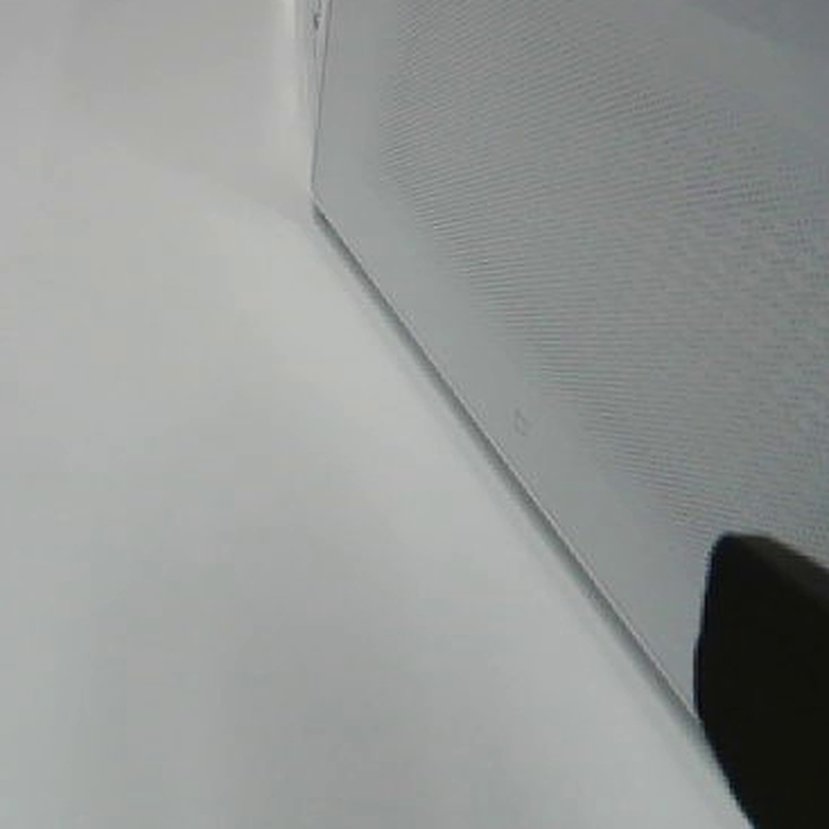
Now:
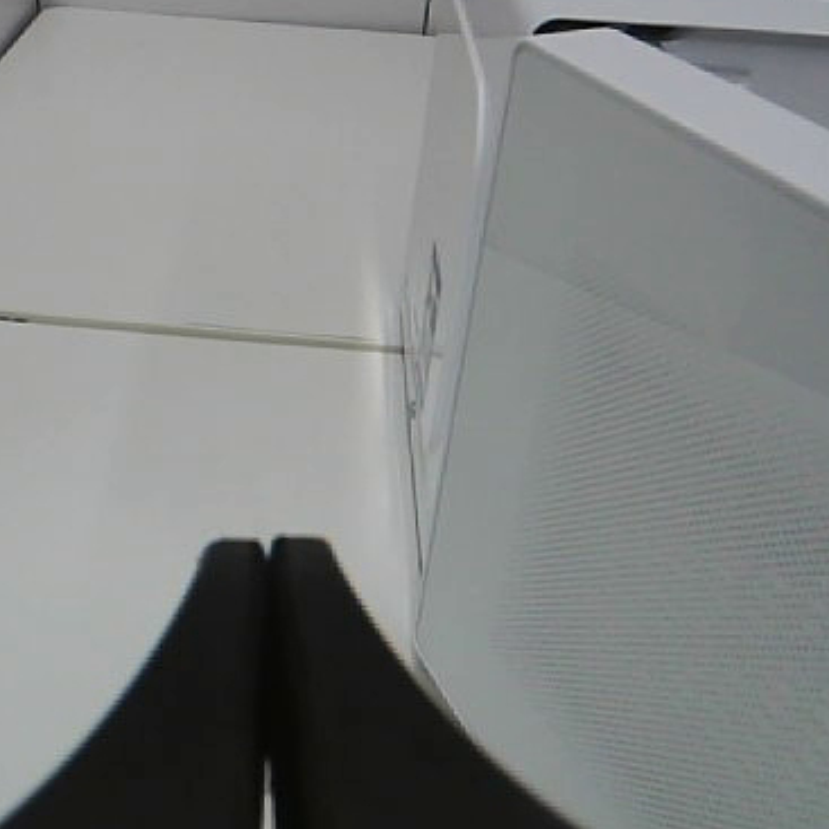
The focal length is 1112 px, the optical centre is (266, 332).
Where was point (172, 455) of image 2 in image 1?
[111, 72]
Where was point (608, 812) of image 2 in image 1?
[439, 281]
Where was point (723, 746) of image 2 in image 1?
[504, 206]
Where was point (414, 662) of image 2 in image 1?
[315, 216]
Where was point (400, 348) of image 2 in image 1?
out of view
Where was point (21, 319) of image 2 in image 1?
out of view
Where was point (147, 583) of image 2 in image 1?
[98, 170]
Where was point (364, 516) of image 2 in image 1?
[275, 114]
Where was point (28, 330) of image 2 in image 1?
out of view
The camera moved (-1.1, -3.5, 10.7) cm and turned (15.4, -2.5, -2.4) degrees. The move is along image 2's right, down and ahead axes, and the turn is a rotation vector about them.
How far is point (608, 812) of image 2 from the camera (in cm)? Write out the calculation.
Same point in image 1: (439, 281)
Lens distortion: small
With the camera's turn undone = (439, 281) rotated by (-15.4, 2.5, 2.4) degrees = (490, 594)
Shift in y = 594 − 812 = -218 px
Pixels from centre = 594 − 332 = 262 px
Depth = (focal length × move down − pixels from centre × move ahead) / shift = (1112 × (-3.5) − 262 × 10.7) / (-218) = (-3892 − 2803.4) / (-218) = -6695.4 / (-218) = 30.7 cm
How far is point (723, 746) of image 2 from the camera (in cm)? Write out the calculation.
Same point in image 1: (504, 206)
Lens distortion: small
With the camera's turn undone = (504, 206) rotated by (-15.4, 2.5, 2.4) degrees = (556, 518)
Shift in y = 518 − 746 = -228 px
Pixels from centre = 518 − 332 = 186 px
Depth = (focal length × move down − pixels from centre × move ahead) / shift = (1112 × (-3.5) − 186 × 10.7) / (-228) = (-3892 − 1990.2) / (-228) = -5882.2 / (-228) = 25.8 cm
